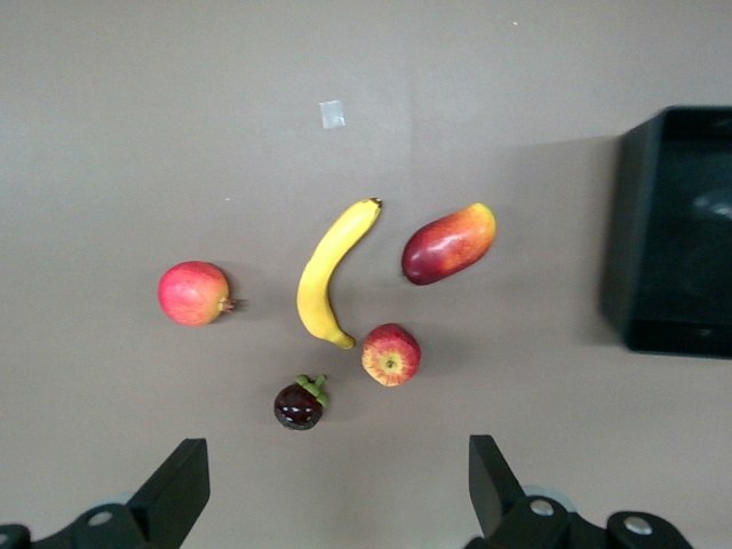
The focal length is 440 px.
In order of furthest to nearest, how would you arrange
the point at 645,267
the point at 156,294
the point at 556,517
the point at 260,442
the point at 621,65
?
the point at 260,442, the point at 156,294, the point at 645,267, the point at 621,65, the point at 556,517

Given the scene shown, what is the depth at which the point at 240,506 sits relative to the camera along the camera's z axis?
63.3 centimetres

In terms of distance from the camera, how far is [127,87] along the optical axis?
0.52 m

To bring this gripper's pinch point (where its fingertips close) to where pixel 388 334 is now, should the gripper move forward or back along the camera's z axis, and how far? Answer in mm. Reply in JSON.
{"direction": "forward", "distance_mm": 354}

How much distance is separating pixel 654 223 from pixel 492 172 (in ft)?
0.66

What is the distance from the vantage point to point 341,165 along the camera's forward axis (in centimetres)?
53.0

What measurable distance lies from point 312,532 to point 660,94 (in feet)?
2.38

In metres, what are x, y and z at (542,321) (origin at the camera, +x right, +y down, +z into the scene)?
(0.219, 0.054, 0.560)

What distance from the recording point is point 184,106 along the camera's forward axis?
52.3 centimetres

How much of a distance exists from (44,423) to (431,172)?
632 millimetres

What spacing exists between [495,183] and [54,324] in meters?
0.60

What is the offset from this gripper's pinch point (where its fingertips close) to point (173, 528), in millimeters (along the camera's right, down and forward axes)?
(-45, 8, -41)

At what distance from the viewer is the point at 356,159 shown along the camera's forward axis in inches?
20.78

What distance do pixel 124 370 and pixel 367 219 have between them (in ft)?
1.29

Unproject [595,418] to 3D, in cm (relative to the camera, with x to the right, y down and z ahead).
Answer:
(30.0, 18.4, 58.4)

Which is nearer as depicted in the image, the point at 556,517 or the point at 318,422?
the point at 556,517

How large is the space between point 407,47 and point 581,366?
1.466 feet

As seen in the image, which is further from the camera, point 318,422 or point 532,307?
point 318,422

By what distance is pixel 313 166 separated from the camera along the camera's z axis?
53.1 cm

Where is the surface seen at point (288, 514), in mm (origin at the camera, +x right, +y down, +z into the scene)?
(-116, 337, 633)

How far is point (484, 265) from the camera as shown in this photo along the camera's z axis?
0.55 m

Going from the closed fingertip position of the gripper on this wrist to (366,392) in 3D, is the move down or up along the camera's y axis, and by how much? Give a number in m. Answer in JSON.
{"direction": "down", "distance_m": 0.088}

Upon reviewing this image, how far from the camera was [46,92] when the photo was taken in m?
0.53

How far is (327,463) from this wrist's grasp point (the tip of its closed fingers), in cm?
49.1

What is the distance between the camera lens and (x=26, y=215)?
55.7 centimetres

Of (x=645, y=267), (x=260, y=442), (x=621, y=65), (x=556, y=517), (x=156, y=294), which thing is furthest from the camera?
(x=260, y=442)

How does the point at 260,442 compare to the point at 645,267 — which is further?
the point at 260,442
